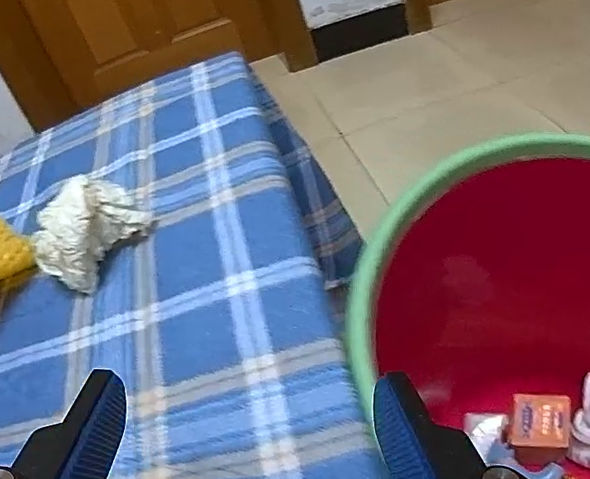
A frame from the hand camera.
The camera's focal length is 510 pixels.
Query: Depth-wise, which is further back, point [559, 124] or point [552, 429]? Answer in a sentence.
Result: Seen from the camera, of point [559, 124] and point [552, 429] the further one is point [559, 124].
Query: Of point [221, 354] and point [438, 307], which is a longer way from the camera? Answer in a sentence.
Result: Depth comparison of point [221, 354] and point [438, 307]: the farther is point [438, 307].
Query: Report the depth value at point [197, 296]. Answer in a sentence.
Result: The distance from the camera to point [197, 296] is 228 millimetres.
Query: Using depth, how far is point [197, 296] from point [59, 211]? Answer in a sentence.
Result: Point [197, 296] and point [59, 211] are 87 millimetres apart.
